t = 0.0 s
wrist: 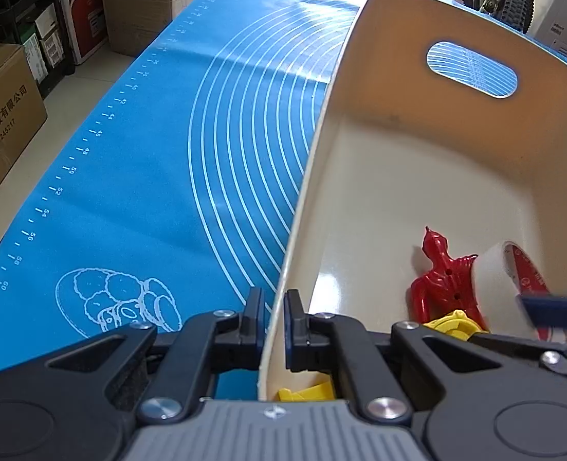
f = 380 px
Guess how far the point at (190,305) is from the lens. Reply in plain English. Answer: Along the camera's viewing axis, the point at (190,305) is 22.5 cm out.
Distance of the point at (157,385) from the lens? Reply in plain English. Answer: The distance from the camera to the point at (157,385) is 6.6 cm.
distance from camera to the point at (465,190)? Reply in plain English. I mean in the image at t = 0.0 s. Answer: The point at (465,190) is at a depth of 30.0 cm.
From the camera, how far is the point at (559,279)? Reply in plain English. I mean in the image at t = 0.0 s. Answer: The point at (559,279) appears at a camera distance of 23.1 cm.
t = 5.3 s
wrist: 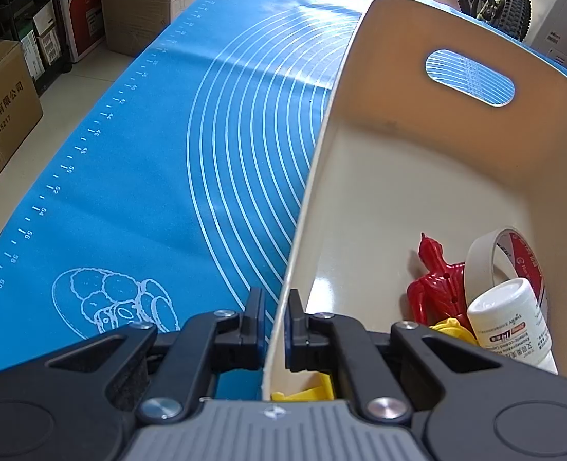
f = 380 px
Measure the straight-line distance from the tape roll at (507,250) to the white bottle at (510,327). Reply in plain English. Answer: The Euclidean distance from the tape roll at (507,250) to the white bottle at (510,327) measures 7.8 cm.
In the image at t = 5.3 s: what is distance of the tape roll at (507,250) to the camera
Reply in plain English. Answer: The picture puts the tape roll at (507,250) at a depth of 23.5 cm.
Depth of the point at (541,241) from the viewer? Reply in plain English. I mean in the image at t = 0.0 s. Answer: The picture puts the point at (541,241) at a depth of 26.9 cm.
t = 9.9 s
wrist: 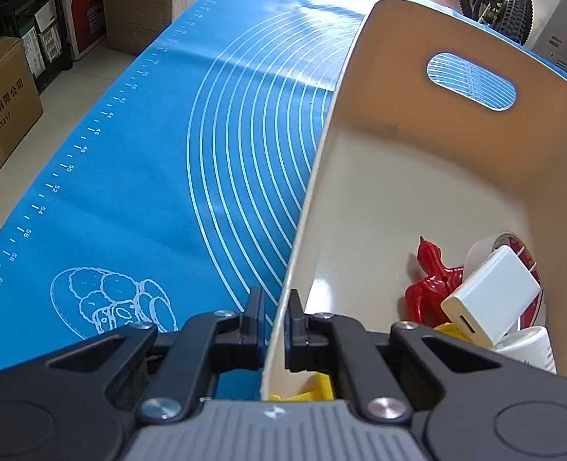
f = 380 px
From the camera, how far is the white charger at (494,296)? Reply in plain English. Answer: Relative to the camera, the white charger at (494,296) sits at a depth of 18.0 cm.
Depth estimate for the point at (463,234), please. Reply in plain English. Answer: Seen from the camera, the point at (463,234) lies at a depth of 28.7 cm.
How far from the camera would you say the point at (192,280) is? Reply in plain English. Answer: From the viewpoint of this photo, the point at (192,280) is 23.4 cm away.
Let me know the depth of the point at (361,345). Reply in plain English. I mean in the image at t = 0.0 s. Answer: The z-distance from the camera to the point at (361,345) is 8.3 cm.
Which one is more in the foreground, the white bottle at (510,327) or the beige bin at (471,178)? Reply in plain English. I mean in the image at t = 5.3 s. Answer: Comparing how far the white bottle at (510,327) and the beige bin at (471,178) are from the camera, the nearer is the white bottle.
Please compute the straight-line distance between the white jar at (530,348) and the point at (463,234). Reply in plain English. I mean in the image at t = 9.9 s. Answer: The distance from the white jar at (530,348) to the point at (463,234) is 13.8 cm.
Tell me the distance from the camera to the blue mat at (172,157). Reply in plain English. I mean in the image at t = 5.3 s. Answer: The blue mat at (172,157) sits 28.0 cm from the camera.
